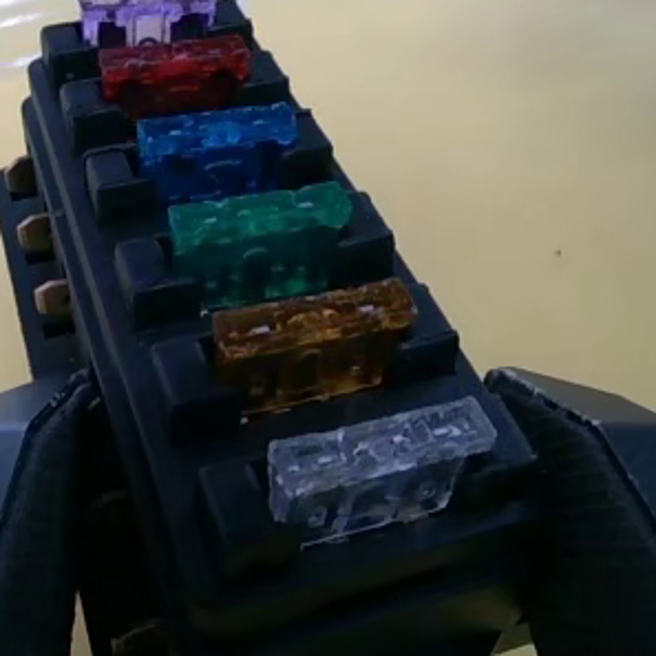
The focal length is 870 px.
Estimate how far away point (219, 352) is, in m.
0.081
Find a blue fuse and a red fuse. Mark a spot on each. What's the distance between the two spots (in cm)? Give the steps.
Blue fuse: at (215, 153), depth ≈ 10.2 cm
Red fuse: at (191, 76), depth ≈ 11.4 cm
Offset across the image ≈ 1.3 cm
Depth offset = 11.4 - 10.2 = 1.2 cm
Distance = sqrt(offset across the image^2 + depth offset^2) = sqrt(1.3^2 + 1.2^2) = 1.8 cm
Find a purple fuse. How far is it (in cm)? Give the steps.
Location: (155, 16)
Edge pixels: (81, 22), (213, 11)
Apparent size = sqrt((213 - 81)^2 + (22 - 11)^2) = 132 px
Real size ≈ 1.9 cm
Distance from the camera = focal length * real size / apparent size = 870 * 1.9 / 132 = 12.5 cm
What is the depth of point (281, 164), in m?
0.104
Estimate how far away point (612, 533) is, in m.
0.069
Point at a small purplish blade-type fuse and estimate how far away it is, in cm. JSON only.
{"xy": [363, 475], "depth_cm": 7.3}
